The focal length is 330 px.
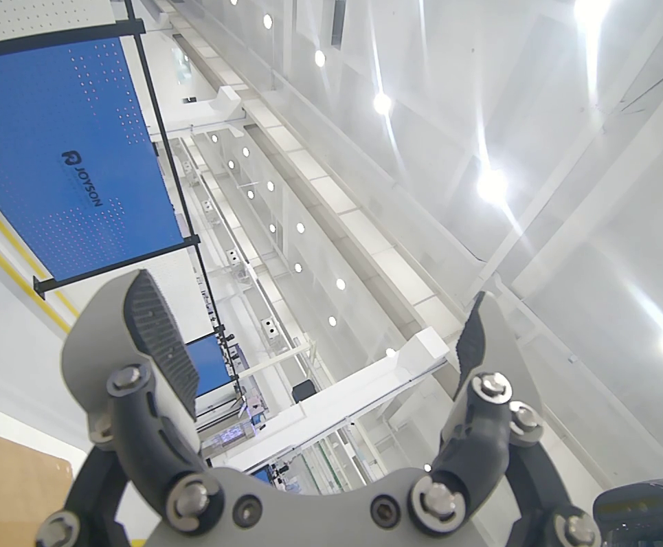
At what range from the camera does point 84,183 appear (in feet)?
6.07

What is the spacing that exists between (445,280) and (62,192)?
6.68 m

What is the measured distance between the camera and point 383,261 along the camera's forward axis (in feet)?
23.84

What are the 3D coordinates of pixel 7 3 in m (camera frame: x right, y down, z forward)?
(-1.386, -1.159, 1.235)

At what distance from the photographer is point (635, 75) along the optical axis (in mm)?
3339

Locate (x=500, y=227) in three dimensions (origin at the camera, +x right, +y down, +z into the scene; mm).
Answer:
(2885, -794, 5690)

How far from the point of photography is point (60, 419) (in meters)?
1.89

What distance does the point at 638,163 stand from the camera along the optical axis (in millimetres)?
3633

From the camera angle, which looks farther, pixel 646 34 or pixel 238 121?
pixel 238 121

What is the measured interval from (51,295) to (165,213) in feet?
3.33

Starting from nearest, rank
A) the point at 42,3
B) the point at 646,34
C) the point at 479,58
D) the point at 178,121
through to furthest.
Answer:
1. the point at 42,3
2. the point at 646,34
3. the point at 479,58
4. the point at 178,121

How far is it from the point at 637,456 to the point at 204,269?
677.1 centimetres

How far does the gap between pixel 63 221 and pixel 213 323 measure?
167.7 cm

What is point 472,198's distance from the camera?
5.89 m

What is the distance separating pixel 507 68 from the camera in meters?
4.52

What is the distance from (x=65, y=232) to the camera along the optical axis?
1.98 m

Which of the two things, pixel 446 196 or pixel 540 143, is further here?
pixel 446 196

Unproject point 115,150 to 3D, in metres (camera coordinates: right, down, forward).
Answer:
(-1.248, -0.715, 1.819)

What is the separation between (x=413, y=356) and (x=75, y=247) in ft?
18.90

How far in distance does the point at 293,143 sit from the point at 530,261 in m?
6.23

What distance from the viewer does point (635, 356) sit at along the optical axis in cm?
441.3

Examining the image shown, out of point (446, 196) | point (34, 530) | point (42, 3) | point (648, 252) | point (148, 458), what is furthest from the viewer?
point (446, 196)

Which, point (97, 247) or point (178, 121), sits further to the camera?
point (178, 121)
